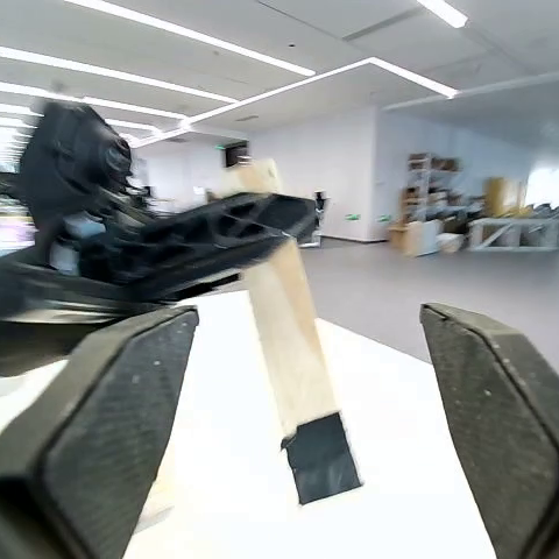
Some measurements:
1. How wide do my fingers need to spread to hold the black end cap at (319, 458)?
2.6 centimeters
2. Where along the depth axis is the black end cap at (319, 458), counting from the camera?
Roughly 14.6 centimeters.
